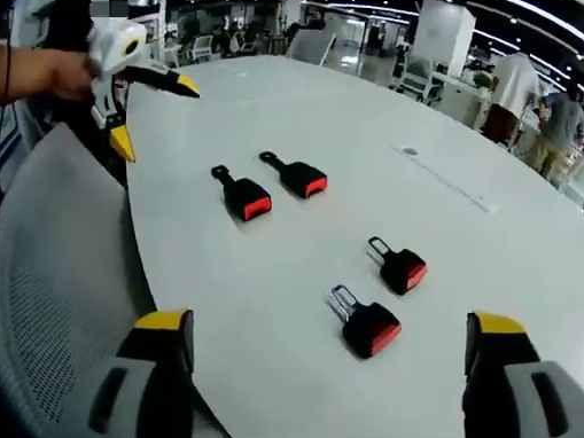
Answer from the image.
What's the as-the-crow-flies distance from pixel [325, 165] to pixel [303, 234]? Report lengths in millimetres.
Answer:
about 182 millimetres
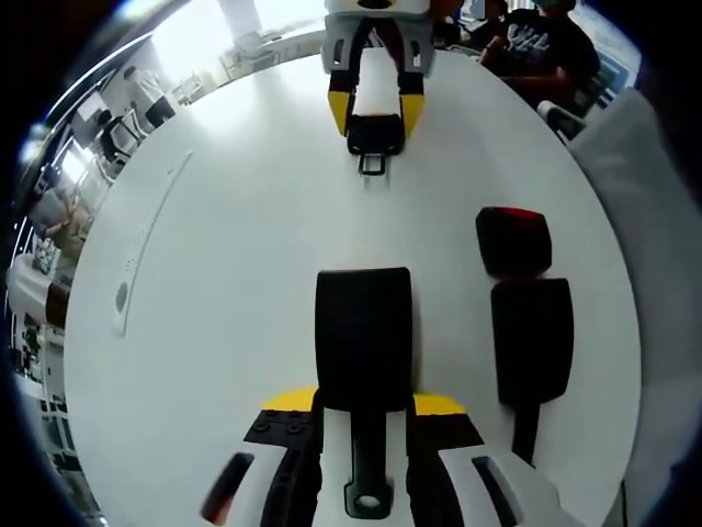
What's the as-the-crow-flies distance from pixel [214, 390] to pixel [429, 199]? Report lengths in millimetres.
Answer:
about 213 millimetres
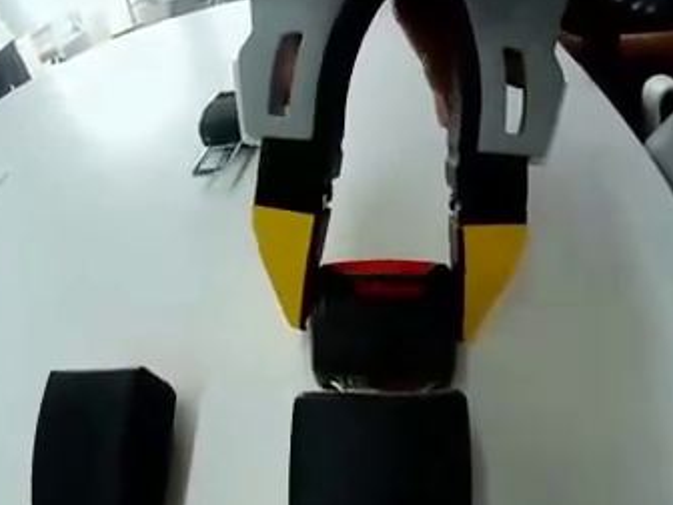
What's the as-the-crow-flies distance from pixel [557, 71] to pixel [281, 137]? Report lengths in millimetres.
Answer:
about 87 millimetres
